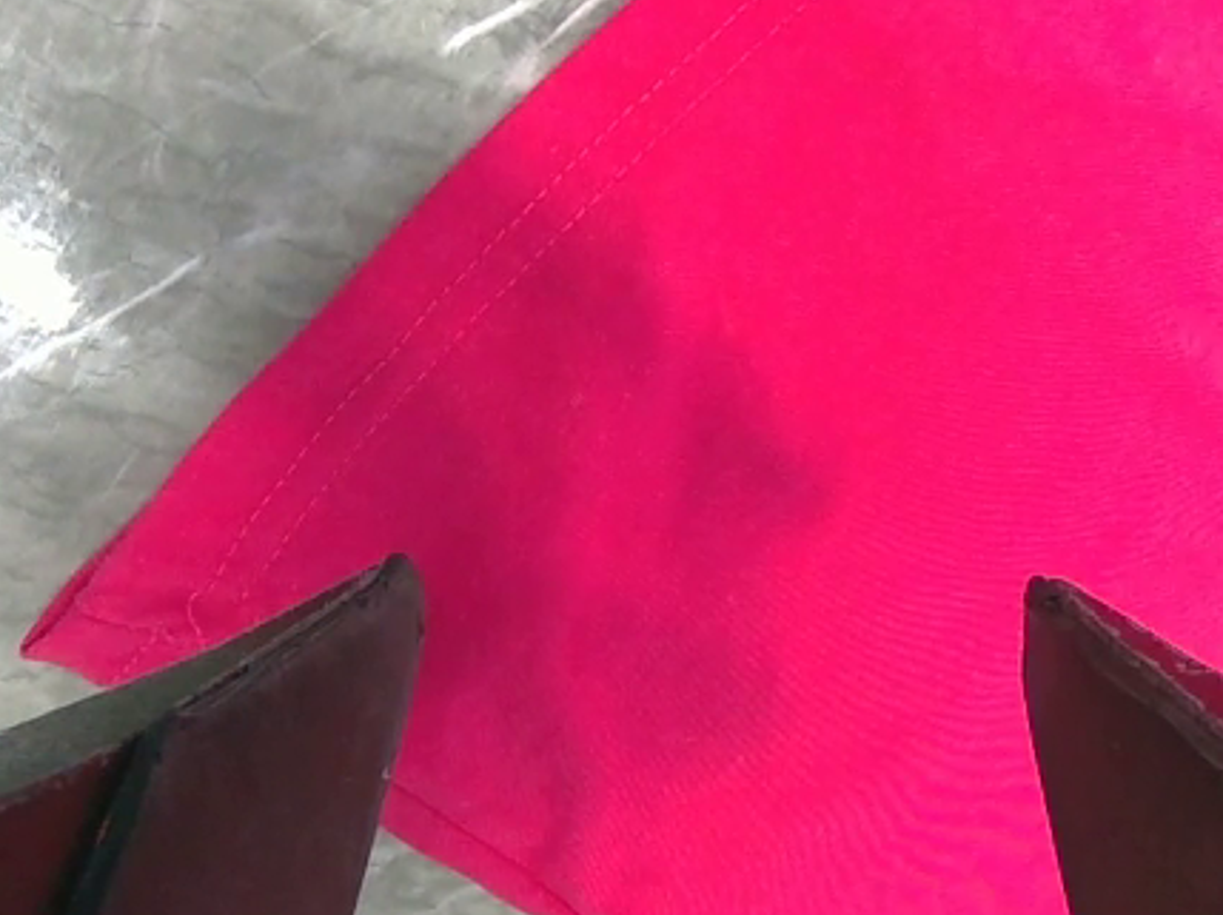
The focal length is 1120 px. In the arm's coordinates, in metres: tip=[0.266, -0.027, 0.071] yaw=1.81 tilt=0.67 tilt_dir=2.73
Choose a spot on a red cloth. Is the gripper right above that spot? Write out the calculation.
Red cloth: pixel (1024, 212)
Spot straight below the gripper: (587, 451)
Error right in the image: about 0.090 m
Error up in the image: about 0.038 m
Image right, in the arm's axes = (cos(yaw), sin(yaw)) = (cos(1.81), sin(1.81)) = (-0.237, 0.972)
Image up, in the arm's axes = (-sin(yaw), cos(yaw)) = (-0.972, -0.237)
Move = error right * image right + error up * image up = 0.090 * (-0.237, 0.972) + 0.038 * (-0.972, -0.237) = (-0.058, 0.078) m
Target = tip + move = (0.266, -0.027) + (-0.058, 0.078) = (0.208, 0.051) m
Distance to move = sqrt((-0.058)^2 + 0.078^2) = 0.097 m
Lined up (within 0.02 m)? 0.097 >= 0.02, so no
